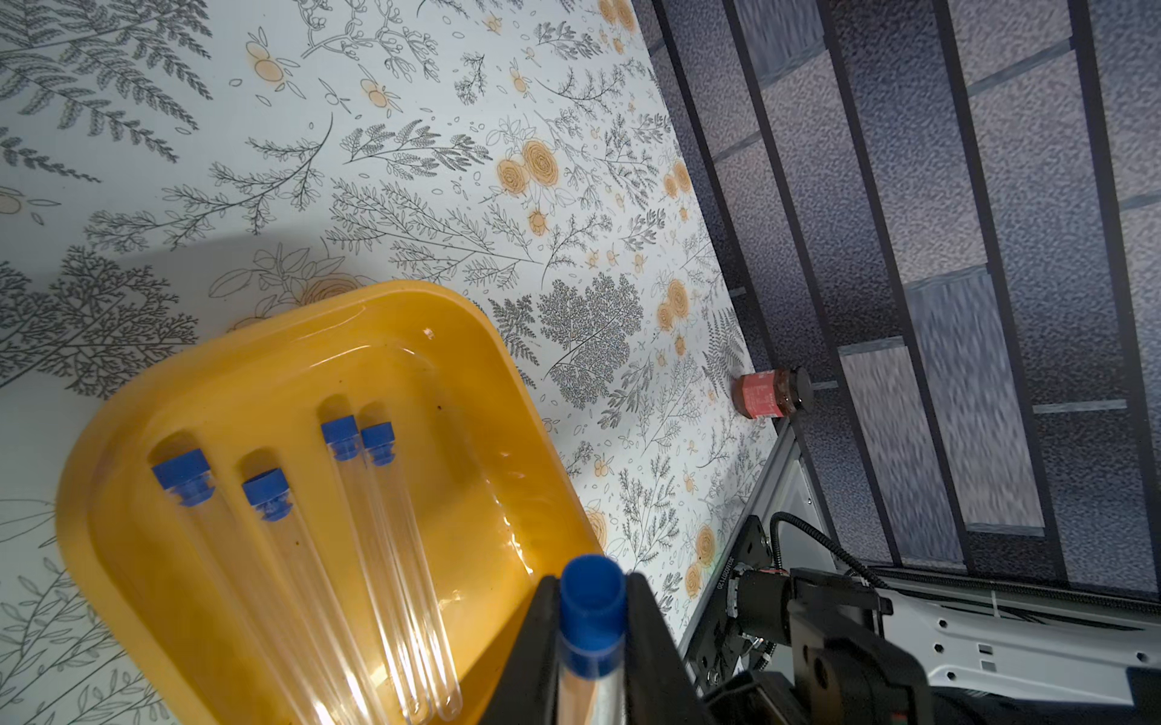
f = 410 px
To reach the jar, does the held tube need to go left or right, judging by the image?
right
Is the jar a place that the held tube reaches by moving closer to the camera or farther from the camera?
farther
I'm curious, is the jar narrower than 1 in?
No
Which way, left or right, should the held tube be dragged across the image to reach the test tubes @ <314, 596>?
left
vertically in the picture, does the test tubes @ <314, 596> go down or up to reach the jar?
up
